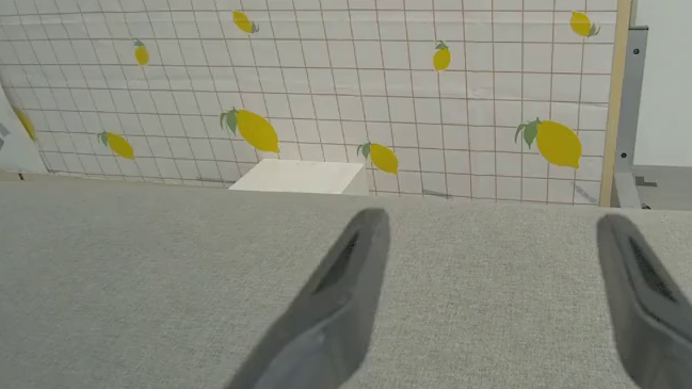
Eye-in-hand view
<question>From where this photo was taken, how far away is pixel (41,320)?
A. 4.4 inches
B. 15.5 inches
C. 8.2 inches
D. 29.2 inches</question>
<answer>B. 15.5 inches</answer>
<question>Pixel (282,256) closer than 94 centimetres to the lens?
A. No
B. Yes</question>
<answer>B. Yes</answer>
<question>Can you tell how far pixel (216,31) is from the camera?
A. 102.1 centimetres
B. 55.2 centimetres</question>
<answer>A. 102.1 centimetres</answer>
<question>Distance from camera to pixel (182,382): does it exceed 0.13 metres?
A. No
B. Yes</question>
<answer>B. Yes</answer>
